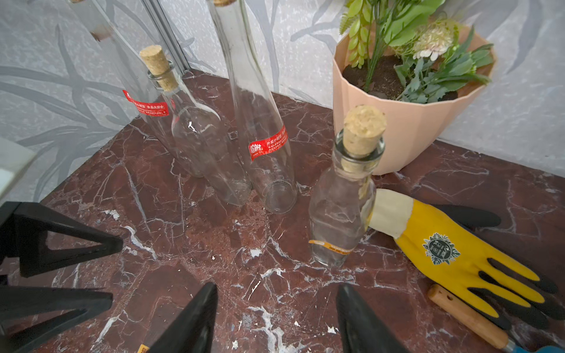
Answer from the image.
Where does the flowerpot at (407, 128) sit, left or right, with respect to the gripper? Hmm, right.
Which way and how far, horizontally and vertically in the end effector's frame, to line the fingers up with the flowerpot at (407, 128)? Move the gripper 6.6 in to the right and 1.0 in up.
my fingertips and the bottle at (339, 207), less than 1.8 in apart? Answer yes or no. No.
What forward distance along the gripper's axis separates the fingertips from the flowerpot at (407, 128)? Approximately 7.8 in.
